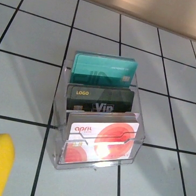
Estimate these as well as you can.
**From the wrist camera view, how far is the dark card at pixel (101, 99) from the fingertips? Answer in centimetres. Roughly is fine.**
18

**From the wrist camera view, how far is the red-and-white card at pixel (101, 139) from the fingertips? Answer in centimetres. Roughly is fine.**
17

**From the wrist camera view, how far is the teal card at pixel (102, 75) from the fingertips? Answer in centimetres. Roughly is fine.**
20

